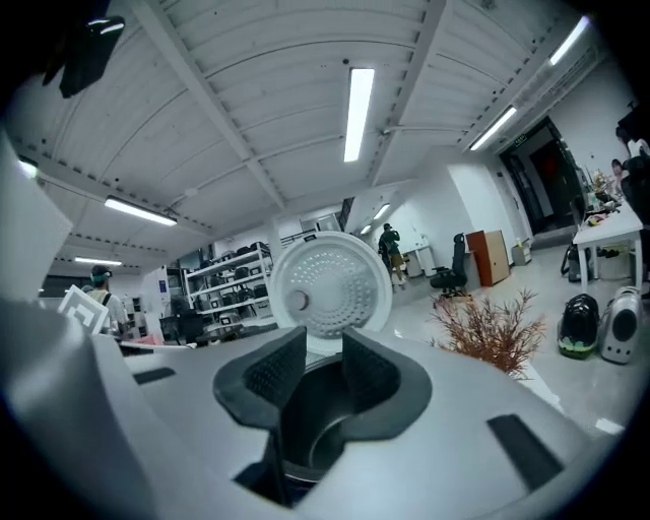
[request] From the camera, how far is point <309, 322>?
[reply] ~0.32 meters
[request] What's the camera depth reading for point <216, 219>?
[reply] ~2.94 meters
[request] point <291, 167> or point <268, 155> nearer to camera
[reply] point <268, 155>
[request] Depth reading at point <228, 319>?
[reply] ~2.63 meters
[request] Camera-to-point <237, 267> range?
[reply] ~3.13 meters
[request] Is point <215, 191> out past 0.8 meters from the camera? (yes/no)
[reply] yes
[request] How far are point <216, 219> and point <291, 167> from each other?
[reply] ~2.08 meters
